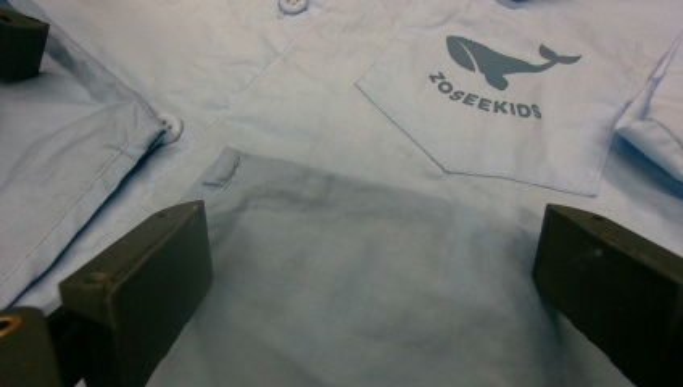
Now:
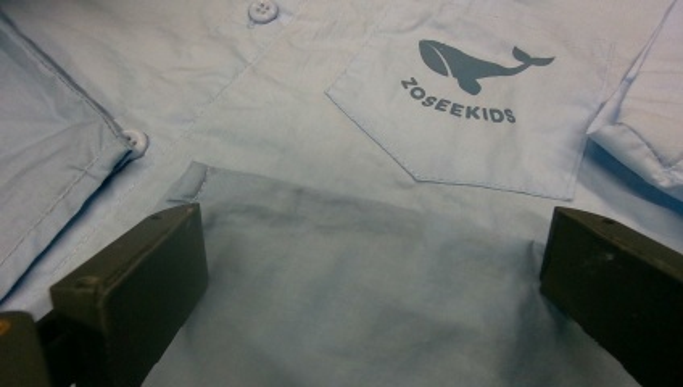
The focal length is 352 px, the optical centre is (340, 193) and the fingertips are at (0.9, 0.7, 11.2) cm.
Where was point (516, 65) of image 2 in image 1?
[543, 62]
